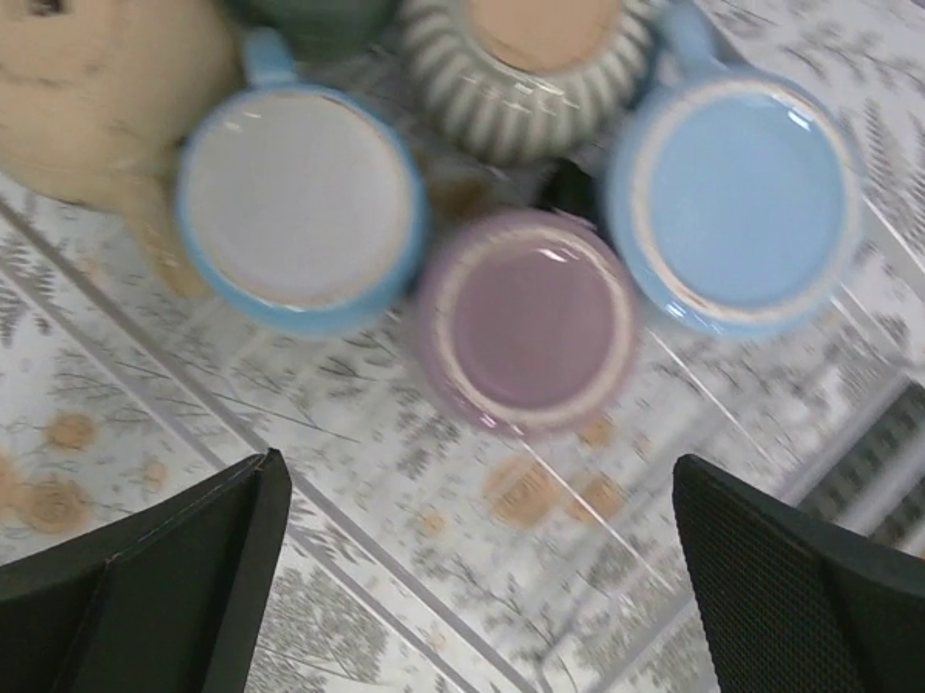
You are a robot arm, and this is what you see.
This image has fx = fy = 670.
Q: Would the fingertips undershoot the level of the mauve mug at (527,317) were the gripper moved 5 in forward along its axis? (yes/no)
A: No.
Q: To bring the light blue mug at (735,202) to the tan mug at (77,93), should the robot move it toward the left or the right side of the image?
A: Left.
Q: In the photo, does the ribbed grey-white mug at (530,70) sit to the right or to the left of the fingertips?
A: Right.
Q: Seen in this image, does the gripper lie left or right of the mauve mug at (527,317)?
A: Left.
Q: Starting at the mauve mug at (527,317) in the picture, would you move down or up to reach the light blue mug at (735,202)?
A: Up.
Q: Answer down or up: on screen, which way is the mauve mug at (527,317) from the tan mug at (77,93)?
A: Down.
